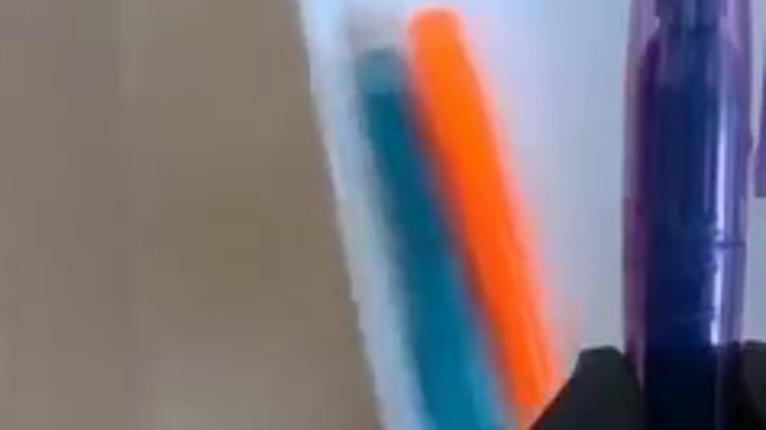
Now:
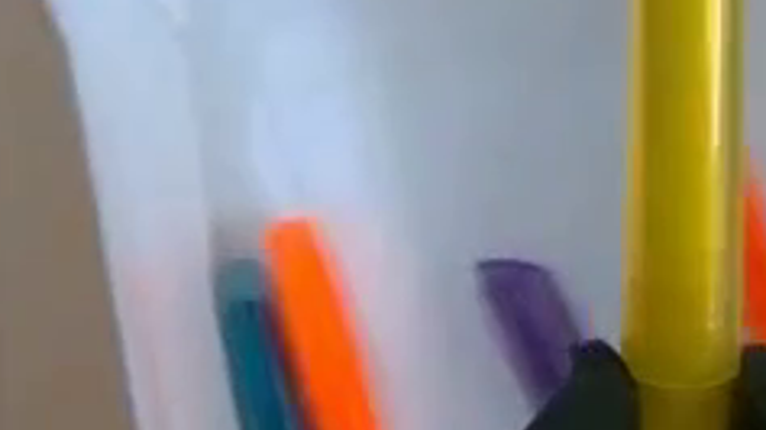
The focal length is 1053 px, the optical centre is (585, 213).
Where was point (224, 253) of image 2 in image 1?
[364, 41]
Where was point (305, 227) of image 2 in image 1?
[445, 19]
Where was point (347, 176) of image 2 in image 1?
out of view
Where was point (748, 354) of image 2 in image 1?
on the gripper
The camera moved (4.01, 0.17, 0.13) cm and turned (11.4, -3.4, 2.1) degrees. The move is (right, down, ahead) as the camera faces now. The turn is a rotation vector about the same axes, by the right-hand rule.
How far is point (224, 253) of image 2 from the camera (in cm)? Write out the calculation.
In image 1: (364, 41)
Lens distortion: small
Without the rotation = (364, 41) rotated by (-11.4, 3.4, -2.1) degrees = (429, 260)
Disparity in x = 429 - 224 = 205 px
Pixels from centre = 429 - 585 = -156 px
Depth = (focal length · move right - pixels from centre · move ahead) / disparity = (1053 · 4.01 - (-156) · 0.13) / 205 = (4222.53 - (-20.28)) / 205 = 4242.81 / 205 = 20.7 cm
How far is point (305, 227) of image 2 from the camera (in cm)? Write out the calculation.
In image 1: (445, 19)
Lens distortion: small
Without the rotation = (445, 19) rotated by (-11.4, 3.4, -2.1) degrees = (507, 235)
Disparity in x = 507 - 305 = 202 px
Pixels from centre = 507 - 585 = -78 px
Depth = (focal length · move right - pixels from centre · move ahead) / disparity = (1053 · 4.01 - (-78) · 0.13) / 202 = (4222.53 - (-10.14)) / 202 = 4232.67 / 202 = 21.0 cm
